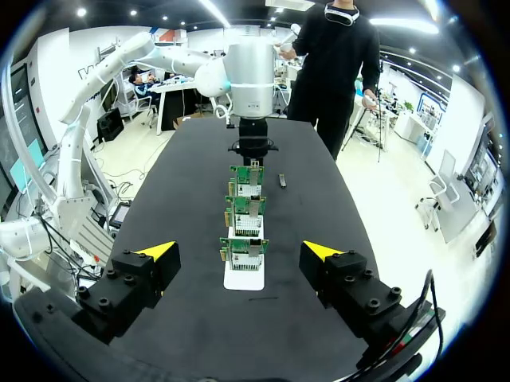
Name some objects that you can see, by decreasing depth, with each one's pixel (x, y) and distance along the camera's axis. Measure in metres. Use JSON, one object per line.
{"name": "white desk", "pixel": [292, 72], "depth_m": 4.182}
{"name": "white office chair", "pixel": [145, 103], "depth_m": 2.409}
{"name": "white desk", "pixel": [162, 88], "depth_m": 1.777}
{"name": "green circuit board", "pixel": [242, 173], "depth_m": 0.321}
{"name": "green circuit board", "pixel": [241, 205], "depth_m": 0.274}
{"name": "green circuit board", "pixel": [231, 245], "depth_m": 0.219}

